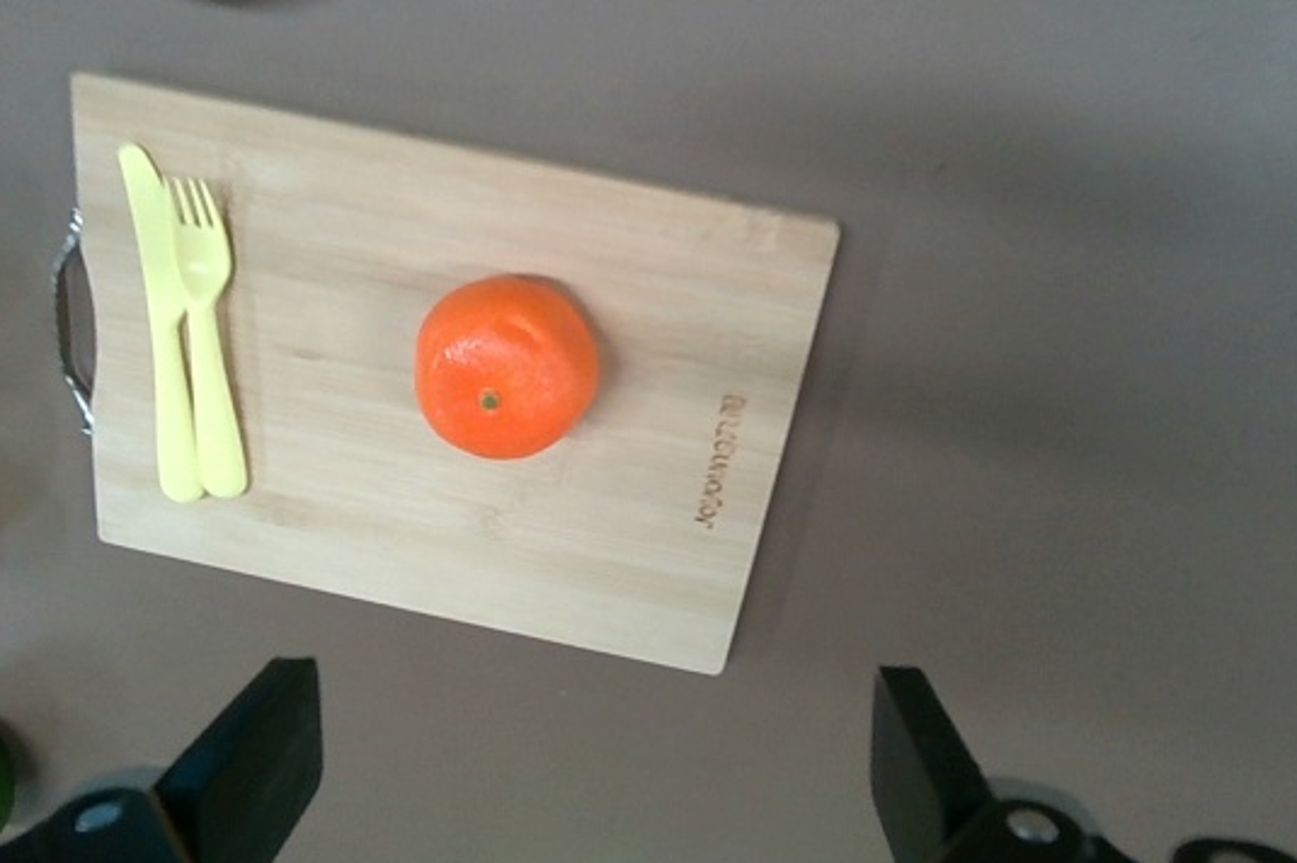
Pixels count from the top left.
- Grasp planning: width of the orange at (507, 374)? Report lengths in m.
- Close to 0.073 meters.
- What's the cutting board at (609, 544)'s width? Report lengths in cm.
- Close to 32.7 centimeters.
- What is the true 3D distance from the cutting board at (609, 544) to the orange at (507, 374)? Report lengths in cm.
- My estimate is 12.7 centimeters.
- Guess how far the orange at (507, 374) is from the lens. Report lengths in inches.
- Close to 14.6 inches.
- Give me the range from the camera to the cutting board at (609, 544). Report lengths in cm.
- Estimated at 45.9 centimeters.
